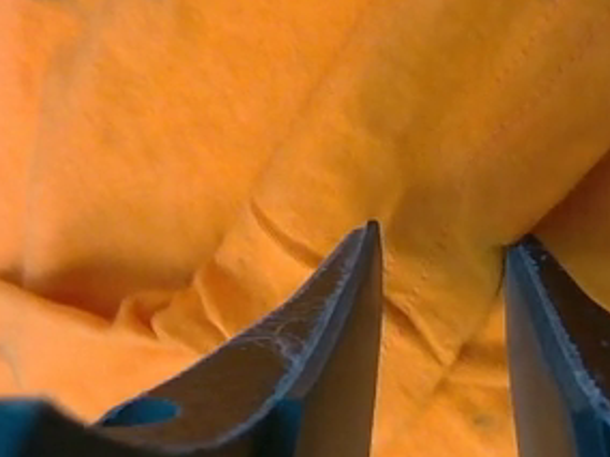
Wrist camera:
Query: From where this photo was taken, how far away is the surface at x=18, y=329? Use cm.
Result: Close to 26.4 centimeters.
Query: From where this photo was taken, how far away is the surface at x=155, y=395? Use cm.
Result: Close to 8.5 centimeters.
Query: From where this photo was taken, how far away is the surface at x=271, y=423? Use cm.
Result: Close to 7.1 centimeters.
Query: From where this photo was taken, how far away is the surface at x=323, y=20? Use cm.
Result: Close to 15.1 centimeters.
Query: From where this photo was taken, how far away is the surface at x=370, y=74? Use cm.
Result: Close to 14.5 centimeters.
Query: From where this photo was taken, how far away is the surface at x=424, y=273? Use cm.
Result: Close to 16.0 centimeters.
